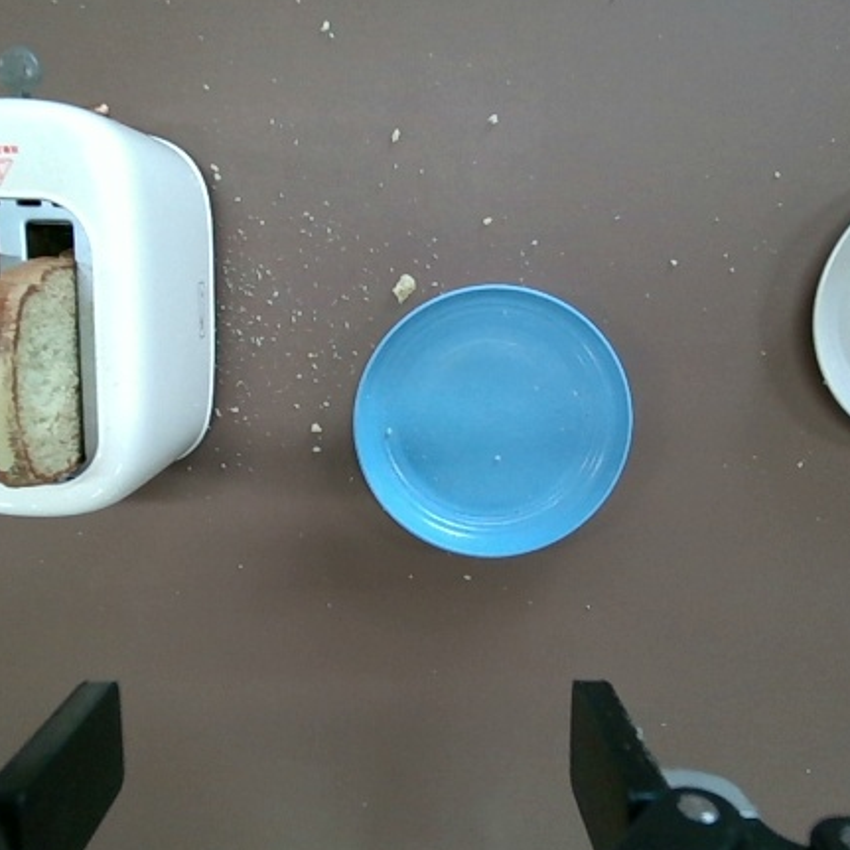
Between the toaster and the image centre, which has the larger pixel x-coordinate, the centre or the object?
The centre

If the toaster were pushed directly away from the centre of the photo, which way would it move in the image, left or right?
Left

